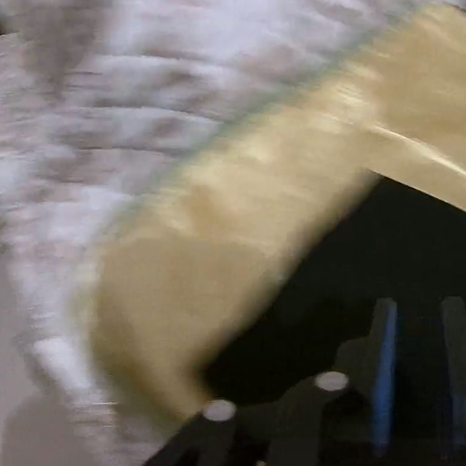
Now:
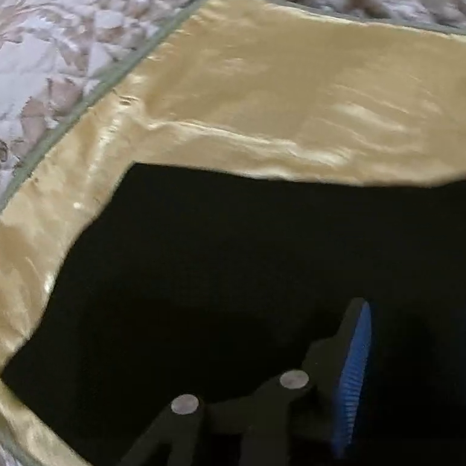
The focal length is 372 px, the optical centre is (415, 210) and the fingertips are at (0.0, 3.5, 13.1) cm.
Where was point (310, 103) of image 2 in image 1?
out of view
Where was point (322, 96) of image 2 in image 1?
out of view
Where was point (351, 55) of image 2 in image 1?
out of view
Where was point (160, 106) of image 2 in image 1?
[389, 112]
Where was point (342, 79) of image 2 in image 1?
out of view
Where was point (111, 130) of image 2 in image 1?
[337, 120]
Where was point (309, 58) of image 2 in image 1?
out of view
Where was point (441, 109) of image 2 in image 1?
out of view
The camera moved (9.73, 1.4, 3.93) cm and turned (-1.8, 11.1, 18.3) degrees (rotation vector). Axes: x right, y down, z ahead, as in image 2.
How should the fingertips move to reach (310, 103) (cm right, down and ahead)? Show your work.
Same point in image 1: out of view, so can't triangulate
Depth by eye ≈ 26.2 cm
Right of the camera ≈ -7.8 cm
Down from the camera ≈ -8.0 cm
From the fingertips = (right, down, depth) − fingertips = (-7.8, -8.0, 26.2) − (0.0, 3.5, 13.1) = (-7.8, -11.5, 13.1) cm
If I closed now, would that point be between the fingertips? no
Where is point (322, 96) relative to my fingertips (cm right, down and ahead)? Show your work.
Same point in image 1: out of view, so can't triangulate
Depth by eye ≈ 27.0 cm
Right of the camera ≈ -7.2 cm
Down from the camera ≈ -8.7 cm
From the fingertips = (right, down, depth) − fingertips = (-7.2, -8.7, 27.0) − (0.0, 3.5, 13.1) = (-7.2, -12.2, 13.9) cm
If I closed now, would that point be between the fingertips? no
